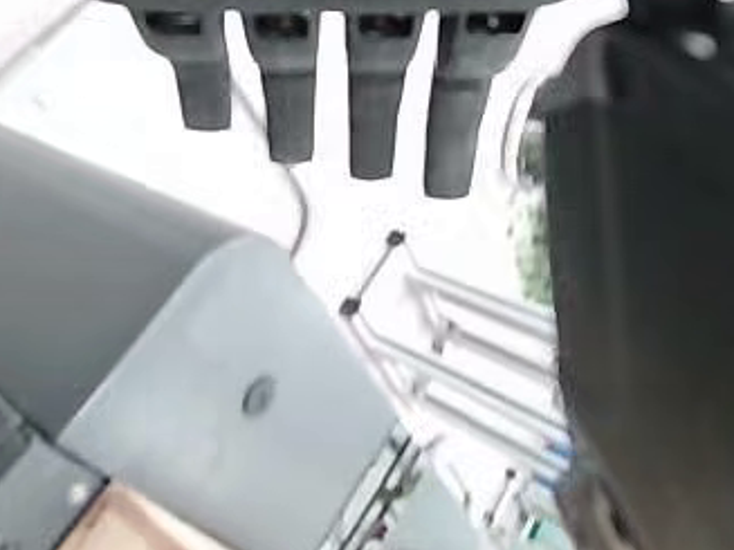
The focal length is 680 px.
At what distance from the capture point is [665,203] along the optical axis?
2.29 inches

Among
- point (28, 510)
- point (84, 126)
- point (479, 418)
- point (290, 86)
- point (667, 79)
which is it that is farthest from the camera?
point (479, 418)

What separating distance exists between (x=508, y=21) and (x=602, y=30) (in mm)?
49

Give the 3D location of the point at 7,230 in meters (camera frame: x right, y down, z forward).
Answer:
(-0.193, -0.024, 0.352)

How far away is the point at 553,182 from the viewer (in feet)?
0.227

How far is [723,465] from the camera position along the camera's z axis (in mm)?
65

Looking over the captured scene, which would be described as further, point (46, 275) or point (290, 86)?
point (46, 275)

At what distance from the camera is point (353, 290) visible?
115.8 centimetres

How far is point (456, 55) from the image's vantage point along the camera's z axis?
0.113 metres

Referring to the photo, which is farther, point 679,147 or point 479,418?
point 479,418

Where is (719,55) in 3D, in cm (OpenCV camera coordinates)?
(2.7, -1.7, 5.3)

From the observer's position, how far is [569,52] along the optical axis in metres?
0.062

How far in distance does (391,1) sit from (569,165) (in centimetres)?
2.7

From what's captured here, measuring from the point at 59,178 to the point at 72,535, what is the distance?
0.189 m

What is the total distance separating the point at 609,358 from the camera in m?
0.072

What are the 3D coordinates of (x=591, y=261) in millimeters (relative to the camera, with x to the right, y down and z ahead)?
(22, -2, 68)

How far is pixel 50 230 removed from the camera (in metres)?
0.343

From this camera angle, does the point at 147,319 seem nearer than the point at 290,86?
No

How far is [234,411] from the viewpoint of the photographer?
35.4cm

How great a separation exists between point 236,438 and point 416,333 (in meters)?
1.002

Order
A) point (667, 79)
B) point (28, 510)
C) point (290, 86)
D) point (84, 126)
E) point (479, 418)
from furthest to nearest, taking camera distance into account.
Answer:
point (479, 418) > point (84, 126) > point (28, 510) > point (290, 86) > point (667, 79)

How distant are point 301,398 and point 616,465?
334mm

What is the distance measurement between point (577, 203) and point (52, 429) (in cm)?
26.1
